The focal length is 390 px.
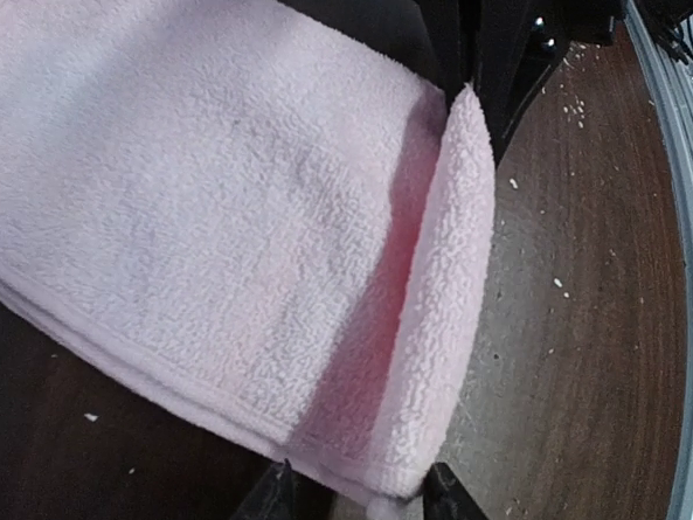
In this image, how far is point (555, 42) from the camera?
136mm

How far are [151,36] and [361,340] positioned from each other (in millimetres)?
145

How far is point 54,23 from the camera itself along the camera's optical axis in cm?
12.7

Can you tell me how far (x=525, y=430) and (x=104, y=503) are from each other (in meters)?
0.160

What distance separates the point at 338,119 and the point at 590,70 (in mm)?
234

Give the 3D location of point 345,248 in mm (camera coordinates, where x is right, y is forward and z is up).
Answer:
(0, 117, 3)

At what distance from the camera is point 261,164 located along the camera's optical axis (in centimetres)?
12.3

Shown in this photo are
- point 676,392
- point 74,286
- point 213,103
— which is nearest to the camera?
point 74,286

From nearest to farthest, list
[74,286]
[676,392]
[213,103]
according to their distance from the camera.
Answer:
[74,286] → [213,103] → [676,392]

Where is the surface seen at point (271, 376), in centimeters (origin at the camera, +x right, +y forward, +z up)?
(-2.1, 10.4, -3.2)

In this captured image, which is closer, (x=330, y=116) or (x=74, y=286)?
(x=74, y=286)

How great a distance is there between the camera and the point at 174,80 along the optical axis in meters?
0.126

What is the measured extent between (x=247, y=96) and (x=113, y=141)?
0.049 m

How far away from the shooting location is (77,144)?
110 mm

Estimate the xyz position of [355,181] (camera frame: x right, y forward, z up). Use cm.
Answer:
(0.3, 12.5, 2.5)

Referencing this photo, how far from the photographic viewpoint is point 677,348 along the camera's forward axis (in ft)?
0.571

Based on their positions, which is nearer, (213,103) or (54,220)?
(54,220)

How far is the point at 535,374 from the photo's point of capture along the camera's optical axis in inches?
5.76

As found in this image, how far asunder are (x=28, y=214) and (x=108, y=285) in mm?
42

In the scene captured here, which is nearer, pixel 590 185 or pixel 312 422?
pixel 312 422

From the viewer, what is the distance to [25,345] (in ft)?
0.349

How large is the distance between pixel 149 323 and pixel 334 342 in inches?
2.11

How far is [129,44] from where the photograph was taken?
12.9 cm
